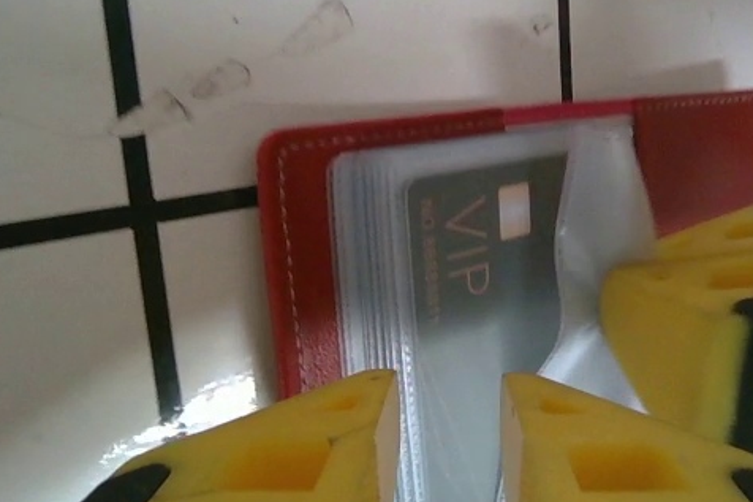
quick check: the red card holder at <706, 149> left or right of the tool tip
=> right
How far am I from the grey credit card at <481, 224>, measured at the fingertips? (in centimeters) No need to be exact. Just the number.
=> 4
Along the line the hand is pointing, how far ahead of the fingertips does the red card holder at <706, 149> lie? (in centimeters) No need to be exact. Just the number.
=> 10
